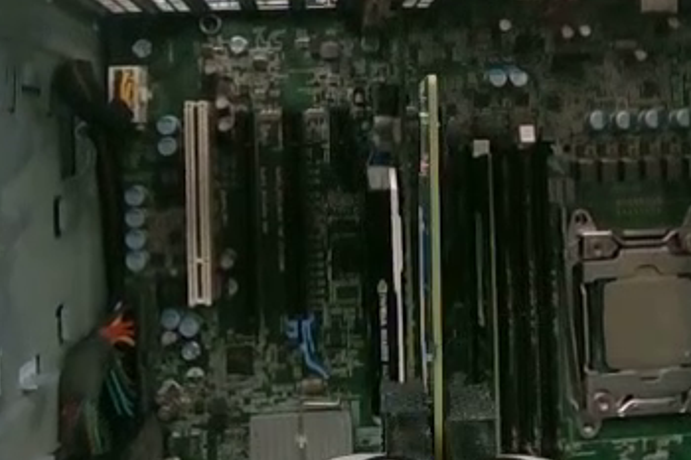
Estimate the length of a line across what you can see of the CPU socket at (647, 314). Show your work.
True size ≈ 8.2 cm
Edge pixels: (643, 232), (653, 413)
Size in the image = √((653 - 643)² + (413 - 232)²) = 181 px
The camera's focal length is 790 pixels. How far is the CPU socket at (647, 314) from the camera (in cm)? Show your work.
Distance = focal length · true size / size in the image = 790 · 8.2 / 181 = 35.8 cm
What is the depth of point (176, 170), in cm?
33.7
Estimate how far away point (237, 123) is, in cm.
33.8
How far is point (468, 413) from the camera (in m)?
0.140
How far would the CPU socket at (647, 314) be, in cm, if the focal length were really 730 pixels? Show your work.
Distance = focal length · true size / size in the image = 730 · 8.2 / 181 = 33.1 cm
